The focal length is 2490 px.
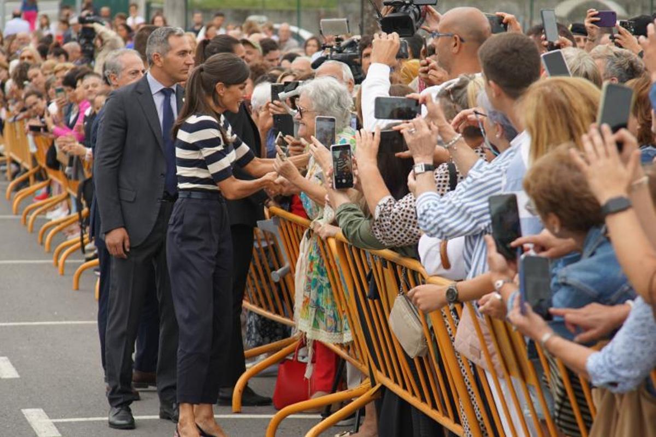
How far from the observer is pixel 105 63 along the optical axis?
754 inches

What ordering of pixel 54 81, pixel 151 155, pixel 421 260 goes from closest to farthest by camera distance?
pixel 421 260 → pixel 151 155 → pixel 54 81

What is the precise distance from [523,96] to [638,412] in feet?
6.78

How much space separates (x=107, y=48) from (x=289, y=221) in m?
16.2

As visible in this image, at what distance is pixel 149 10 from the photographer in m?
67.9

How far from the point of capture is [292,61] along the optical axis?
27.8 m

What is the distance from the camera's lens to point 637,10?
3887 centimetres

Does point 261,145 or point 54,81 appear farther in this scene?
point 54,81

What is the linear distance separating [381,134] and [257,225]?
4.56 m

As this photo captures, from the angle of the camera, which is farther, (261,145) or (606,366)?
(261,145)

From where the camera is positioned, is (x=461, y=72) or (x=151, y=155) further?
(x=151, y=155)

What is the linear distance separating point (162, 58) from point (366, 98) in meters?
2.87

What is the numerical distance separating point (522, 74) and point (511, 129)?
37 centimetres

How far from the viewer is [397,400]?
39.2 ft

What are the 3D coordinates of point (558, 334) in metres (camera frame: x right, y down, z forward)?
(0.72, 0.36, 7.78)

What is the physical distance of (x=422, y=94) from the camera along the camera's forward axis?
10.5 meters

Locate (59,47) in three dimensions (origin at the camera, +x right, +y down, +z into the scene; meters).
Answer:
(-4.30, -2.74, 39.91)

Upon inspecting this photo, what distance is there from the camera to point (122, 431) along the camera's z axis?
14.5 metres

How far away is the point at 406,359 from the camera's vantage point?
11492 millimetres

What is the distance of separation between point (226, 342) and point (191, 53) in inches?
90.3

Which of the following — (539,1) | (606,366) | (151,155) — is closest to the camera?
(606,366)

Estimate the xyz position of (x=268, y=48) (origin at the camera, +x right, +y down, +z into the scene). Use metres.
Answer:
(-0.73, -2.09, 30.62)

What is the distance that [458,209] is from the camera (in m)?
9.22
